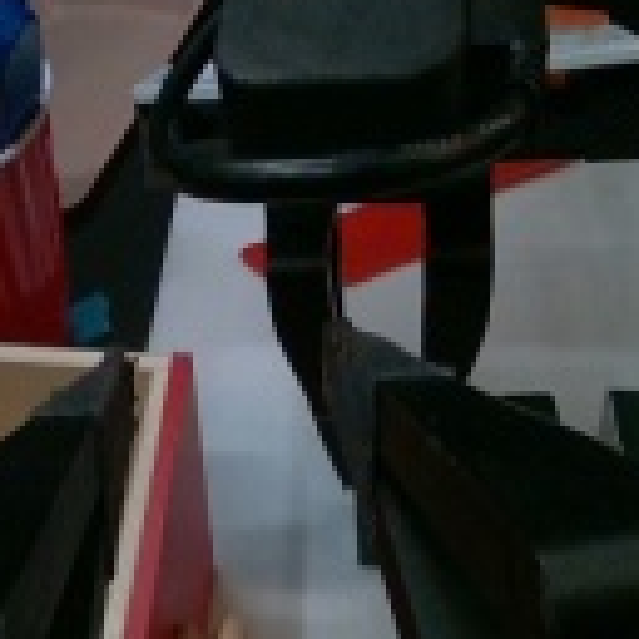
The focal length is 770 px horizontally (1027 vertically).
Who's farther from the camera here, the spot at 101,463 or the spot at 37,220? the spot at 37,220
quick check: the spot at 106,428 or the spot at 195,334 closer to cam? the spot at 106,428
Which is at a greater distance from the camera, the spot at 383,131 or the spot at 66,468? the spot at 383,131
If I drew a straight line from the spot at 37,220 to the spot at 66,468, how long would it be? about 0.239 meters
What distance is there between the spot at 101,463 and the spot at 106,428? about 0.006 meters
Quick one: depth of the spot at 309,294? about 0.244 meters
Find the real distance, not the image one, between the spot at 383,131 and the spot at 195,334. about 0.225 meters
